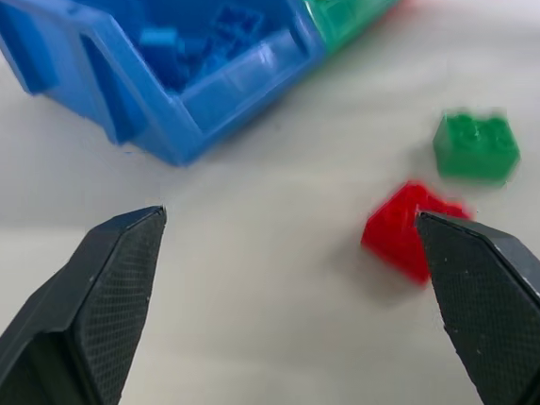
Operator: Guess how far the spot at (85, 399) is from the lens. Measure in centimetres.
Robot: 6.3 cm
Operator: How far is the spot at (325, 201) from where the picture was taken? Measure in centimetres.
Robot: 18.8 cm
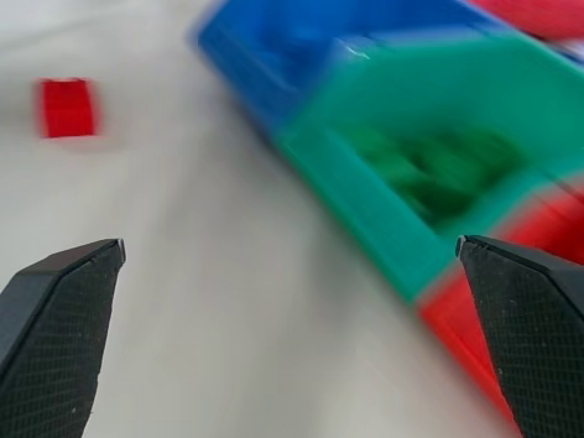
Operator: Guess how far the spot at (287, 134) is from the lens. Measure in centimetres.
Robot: 26.5 cm
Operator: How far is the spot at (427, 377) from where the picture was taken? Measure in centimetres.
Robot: 21.2 cm
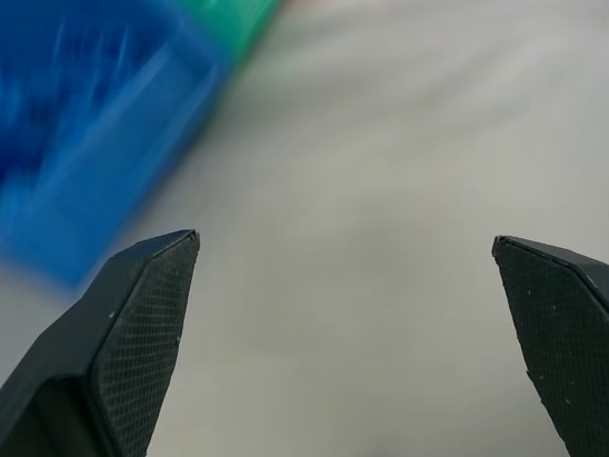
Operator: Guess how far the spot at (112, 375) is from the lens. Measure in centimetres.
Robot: 6.1 cm
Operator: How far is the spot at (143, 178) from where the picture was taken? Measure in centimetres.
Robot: 16.1 cm
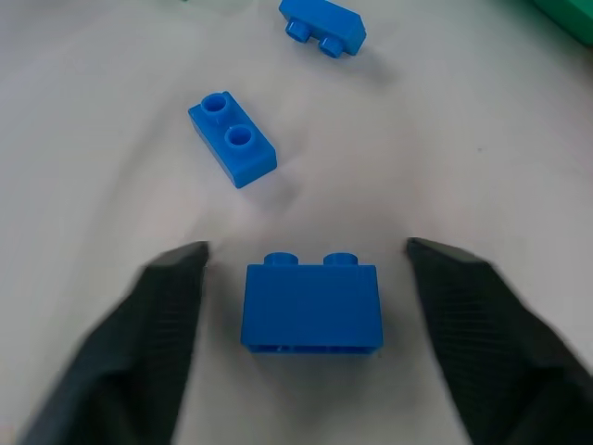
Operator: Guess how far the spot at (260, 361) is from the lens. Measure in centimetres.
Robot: 9.5 cm
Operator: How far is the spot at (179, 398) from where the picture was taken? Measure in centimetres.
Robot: 7.5 cm
